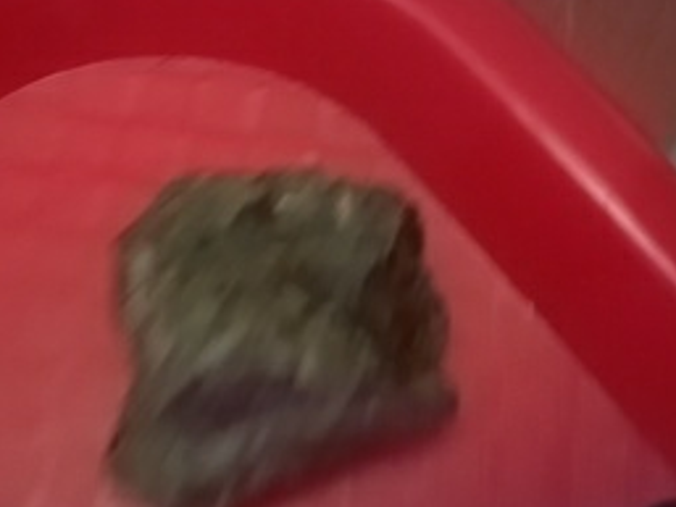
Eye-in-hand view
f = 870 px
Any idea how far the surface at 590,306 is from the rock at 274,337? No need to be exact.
41 mm.
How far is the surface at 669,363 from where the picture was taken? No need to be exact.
103 mm.
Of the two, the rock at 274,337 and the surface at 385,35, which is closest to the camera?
The rock at 274,337.
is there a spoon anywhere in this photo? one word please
no
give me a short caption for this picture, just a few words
blurry rough rock in a red tray
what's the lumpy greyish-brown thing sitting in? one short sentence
it's sitting in a red plastic tray with a raised rim.
